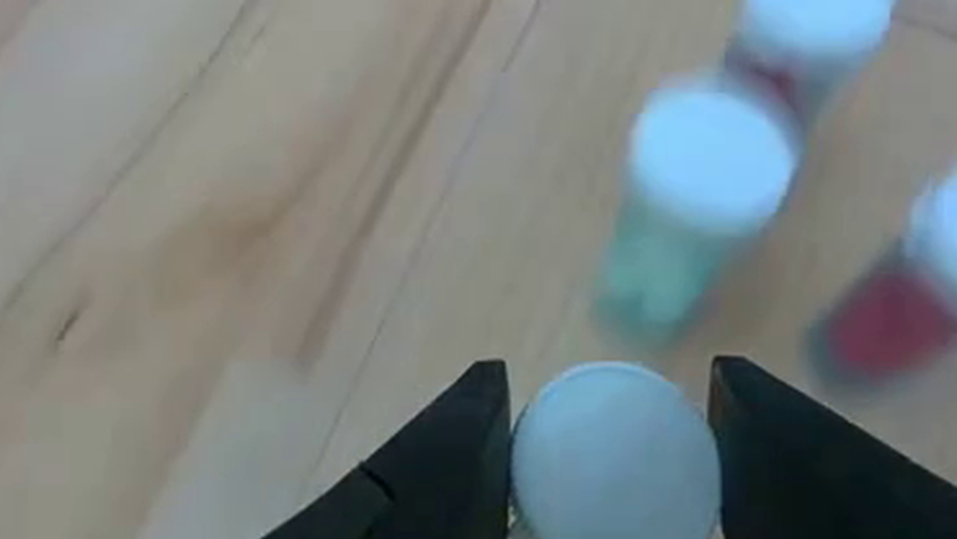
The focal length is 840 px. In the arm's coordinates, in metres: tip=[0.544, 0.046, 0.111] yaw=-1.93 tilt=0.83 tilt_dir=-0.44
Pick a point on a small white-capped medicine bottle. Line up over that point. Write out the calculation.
Small white-capped medicine bottle: pixel (615, 473)
Where the gripper would land: (603, 401)
Error right in the picture ≈ -0.001 m
Error up in the picture ≈ -0.012 m
Picture right, in the arm's axes = (cos(yaw), sin(yaw)) = (cos(-1.93), sin(-1.93)) = (-0.352, -0.936)
Picture up, in the arm's axes = (-sin(yaw), cos(yaw)) = (0.936, -0.352)
Move = error right × picture right + error up × picture up = -0.001 × (-0.352, -0.936) + (-0.012) × (0.936, -0.352) = (-0.011, 0.005) m
New position = tip + move = (0.544, 0.046) + (-0.011, 0.005) = (0.533, 0.051) m
Length of the move = √((-0.011)² + 0.005²) = 0.012 m
Lined up before the move (within 0.02 m)? 0.012 < 0.02, so yes
